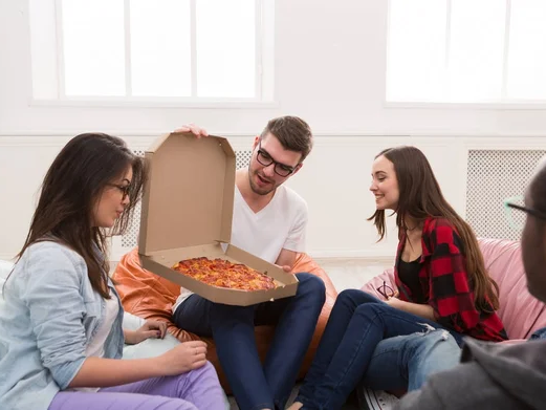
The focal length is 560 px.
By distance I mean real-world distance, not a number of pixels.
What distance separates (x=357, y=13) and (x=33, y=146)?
2474 mm

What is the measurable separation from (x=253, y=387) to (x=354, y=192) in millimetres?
2608

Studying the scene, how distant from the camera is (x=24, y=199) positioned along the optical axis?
152 inches

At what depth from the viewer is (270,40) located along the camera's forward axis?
13.8 feet

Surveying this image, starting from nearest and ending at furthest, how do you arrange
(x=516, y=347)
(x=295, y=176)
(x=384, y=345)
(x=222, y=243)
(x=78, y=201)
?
(x=516, y=347), (x=78, y=201), (x=384, y=345), (x=222, y=243), (x=295, y=176)

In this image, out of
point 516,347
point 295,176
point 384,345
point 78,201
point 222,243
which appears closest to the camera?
point 516,347

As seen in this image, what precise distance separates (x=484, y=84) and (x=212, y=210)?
3402 millimetres

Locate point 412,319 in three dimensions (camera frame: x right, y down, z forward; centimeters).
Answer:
(46, 38, 183)

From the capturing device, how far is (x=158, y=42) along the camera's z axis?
426 cm

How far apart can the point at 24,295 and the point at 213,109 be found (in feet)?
10.1

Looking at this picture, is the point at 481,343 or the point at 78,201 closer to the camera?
the point at 481,343

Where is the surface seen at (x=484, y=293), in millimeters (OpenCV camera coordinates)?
(694, 289, 1813)

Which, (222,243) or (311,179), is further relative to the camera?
(311,179)

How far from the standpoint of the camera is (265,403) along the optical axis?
1603 mm

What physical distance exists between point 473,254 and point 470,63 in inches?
126

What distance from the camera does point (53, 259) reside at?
4.17ft

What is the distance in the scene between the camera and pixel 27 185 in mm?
3852

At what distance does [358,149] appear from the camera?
13.2 ft

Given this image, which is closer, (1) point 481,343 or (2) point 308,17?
(1) point 481,343

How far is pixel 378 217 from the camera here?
2.19m

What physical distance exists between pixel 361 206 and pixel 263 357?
2.26 meters

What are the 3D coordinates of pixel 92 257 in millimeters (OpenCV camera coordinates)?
(-449, 131, 1402)

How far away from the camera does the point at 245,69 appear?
436cm
